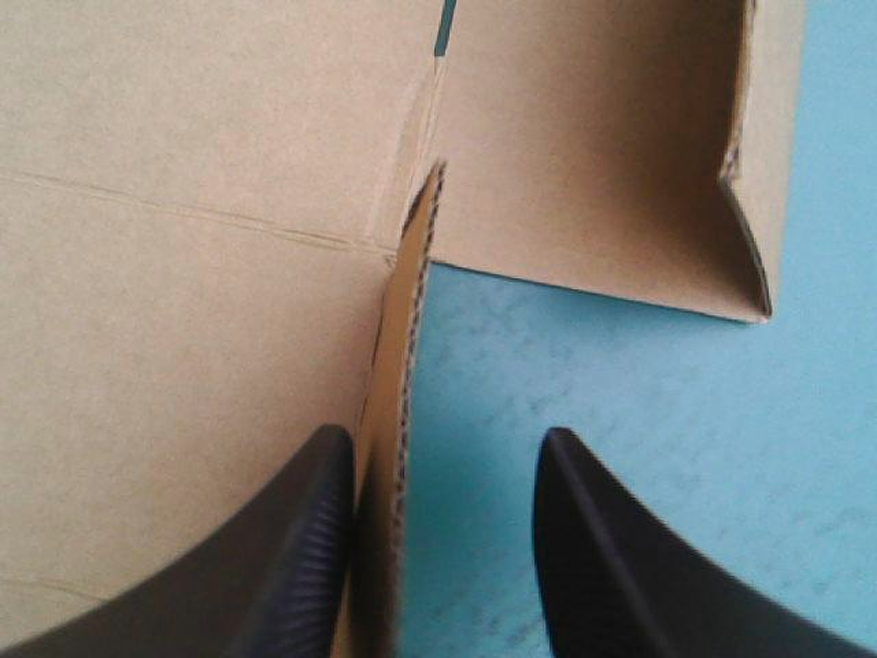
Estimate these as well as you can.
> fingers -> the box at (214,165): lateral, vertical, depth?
left: 65 millimeters, up: 40 millimeters and forward: 90 millimeters
